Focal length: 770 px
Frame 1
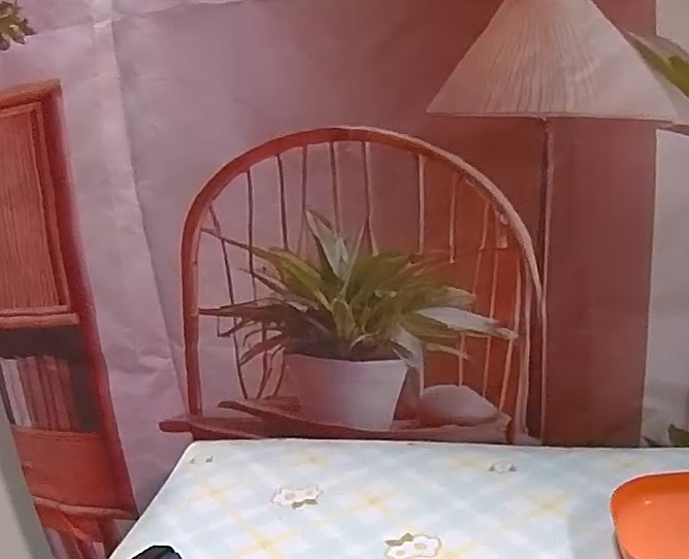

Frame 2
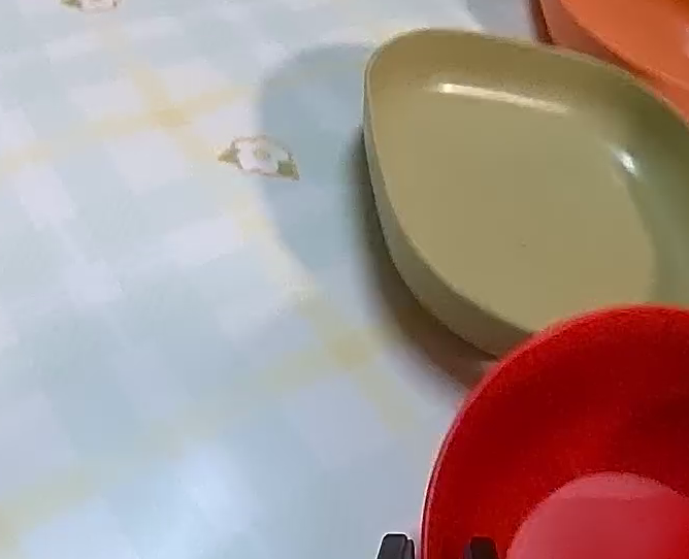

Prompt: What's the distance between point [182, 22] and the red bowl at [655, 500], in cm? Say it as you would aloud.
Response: Twenty-three centimetres

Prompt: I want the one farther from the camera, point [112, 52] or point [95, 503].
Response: Point [112, 52]

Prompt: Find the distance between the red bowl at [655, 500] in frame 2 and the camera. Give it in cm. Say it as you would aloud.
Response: Seventeen centimetres

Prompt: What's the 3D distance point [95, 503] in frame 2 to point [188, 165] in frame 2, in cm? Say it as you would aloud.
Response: Eleven centimetres

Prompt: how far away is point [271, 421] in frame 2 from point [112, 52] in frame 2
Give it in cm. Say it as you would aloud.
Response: Fifteen centimetres

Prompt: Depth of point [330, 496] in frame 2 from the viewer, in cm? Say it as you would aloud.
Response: Eighteen centimetres

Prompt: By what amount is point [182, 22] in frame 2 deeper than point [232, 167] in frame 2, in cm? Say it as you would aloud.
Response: Four centimetres

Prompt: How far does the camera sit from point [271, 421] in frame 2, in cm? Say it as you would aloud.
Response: Nineteen centimetres

